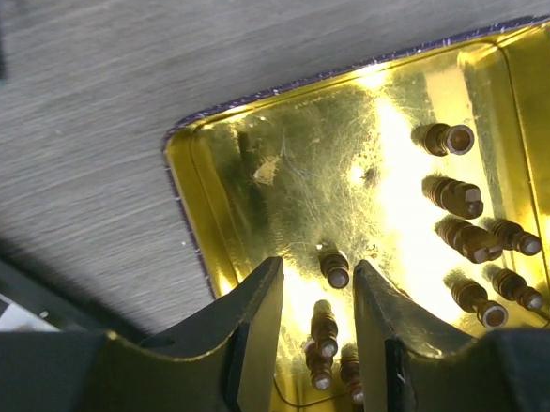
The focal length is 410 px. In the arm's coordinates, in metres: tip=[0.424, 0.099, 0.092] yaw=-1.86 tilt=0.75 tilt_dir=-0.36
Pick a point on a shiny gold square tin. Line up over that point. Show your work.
Shiny gold square tin: pixel (299, 166)
Spot straight below the gripper: (309, 235)
Offset right in the picture ≈ -0.006 m
Offset up in the picture ≈ 0.037 m
Picture right, in the arm's axes = (cos(yaw), sin(yaw)) = (cos(-1.86), sin(-1.86)) = (-0.285, -0.958)
Picture up, in the arm's axes = (-sin(yaw), cos(yaw)) = (0.958, -0.285)
Move = offset right · picture right + offset up · picture up = -0.006 · (-0.285, -0.958) + 0.037 · (0.958, -0.285) = (0.037, -0.005) m
Target = tip + move = (0.424, 0.099) + (0.037, -0.005) = (0.461, 0.094) m
Length of the move = √(0.037² + (-0.005)²) = 0.037 m
Lined up before moving (within 0.02 m)? 0.037 ≥ 0.02, so no
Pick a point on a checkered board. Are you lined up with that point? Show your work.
Checkered board: pixel (1, 316)
Spot straight below the gripper: (309, 235)
Offset right in the picture ≈ -0.155 m
Offset up in the picture ≈ -0.037 m
Picture right, in the arm's axes = (cos(yaw), sin(yaw)) = (cos(-1.86), sin(-1.86)) = (-0.285, -0.958)
Picture up, in the arm's axes = (-sin(yaw), cos(yaw)) = (0.958, -0.285)
Move = offset right · picture right + offset up · picture up = -0.155 · (-0.285, -0.958) + (-0.037) · (0.958, -0.285) = (0.009, 0.159) m
Target = tip + move = (0.424, 0.099) + (0.009, 0.159) = (0.433, 0.258) m
Length of the move = √(0.009² + 0.159²) = 0.159 m
Lined up (within 0.02 m)? 0.159 ≥ 0.02, so no
